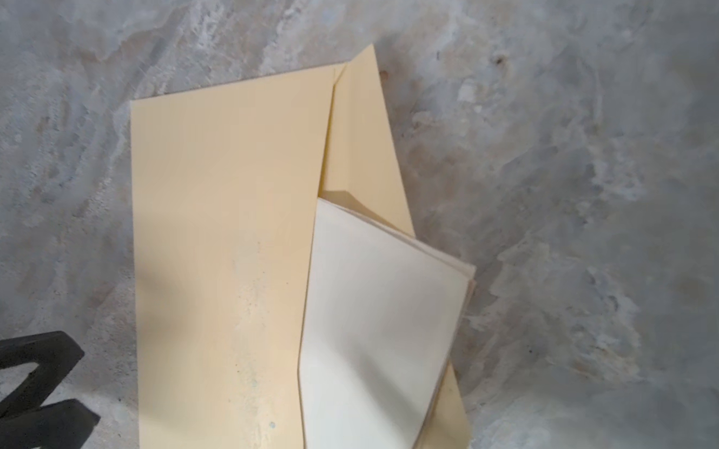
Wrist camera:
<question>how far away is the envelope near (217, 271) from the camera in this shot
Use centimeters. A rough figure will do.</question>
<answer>About 16 centimeters.</answer>
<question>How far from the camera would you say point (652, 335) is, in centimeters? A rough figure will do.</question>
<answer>About 11 centimeters.</answer>
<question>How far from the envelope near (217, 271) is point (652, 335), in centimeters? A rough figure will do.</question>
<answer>About 16 centimeters.</answer>
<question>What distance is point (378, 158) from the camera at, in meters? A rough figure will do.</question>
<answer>About 0.14 meters.</answer>
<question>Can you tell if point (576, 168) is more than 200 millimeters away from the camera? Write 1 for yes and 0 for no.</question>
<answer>0</answer>
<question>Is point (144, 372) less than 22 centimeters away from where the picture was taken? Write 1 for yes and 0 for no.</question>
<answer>1</answer>
